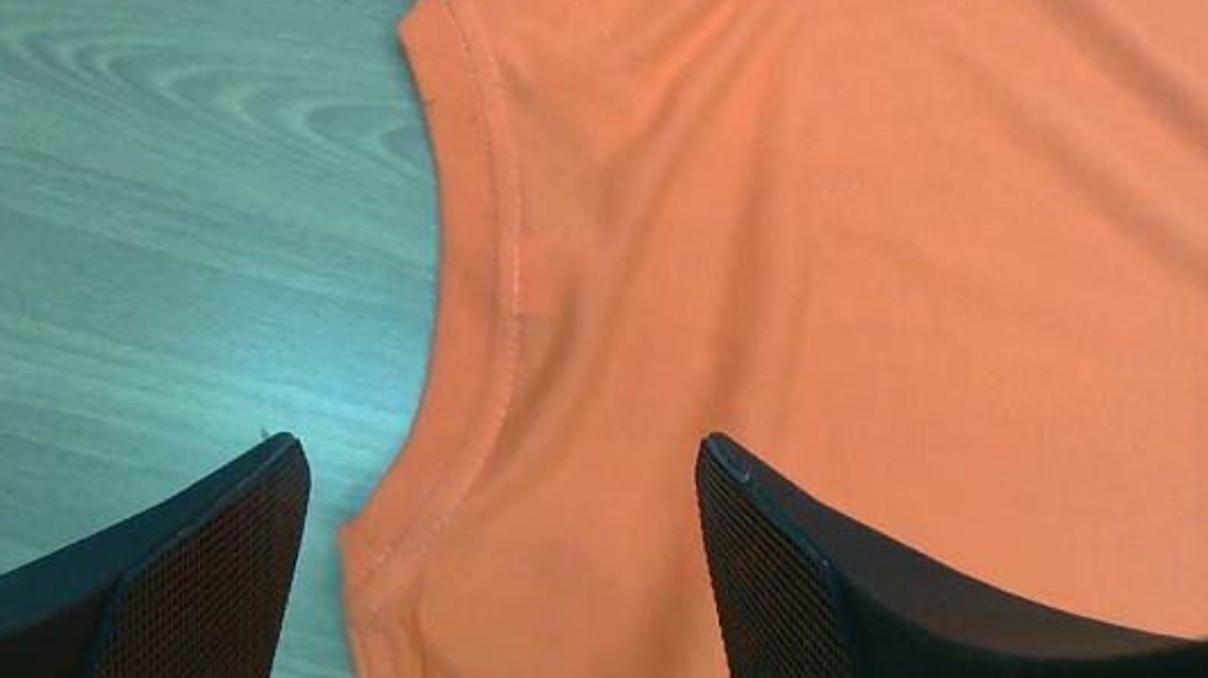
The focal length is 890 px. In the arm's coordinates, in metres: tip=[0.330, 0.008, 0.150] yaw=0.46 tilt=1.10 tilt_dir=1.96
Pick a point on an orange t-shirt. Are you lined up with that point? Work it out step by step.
Orange t-shirt: pixel (838, 101)
Spot straight below the gripper: (453, 487)
Offset right in the image ≈ 0.139 m
Offset up in the image ≈ 0.141 m
Image right, in the arm's axes = (cos(yaw), sin(yaw)) = (cos(0.46), sin(0.46)) = (0.896, 0.444)
Image up, in the arm's axes = (-sin(yaw), cos(yaw)) = (-0.444, 0.896)
Move = offset right × image right + offset up × image up = 0.139 × (0.896, 0.444) + 0.141 × (-0.444, 0.896) = (0.062, 0.188) m
New position = tip + move = (0.330, 0.008) + (0.062, 0.188) = (0.392, 0.196) m
Length of the move = √(0.062² + 0.188²) = 0.198 m
Lined up (within 0.02 m)? 0.198 ≥ 0.02, so no
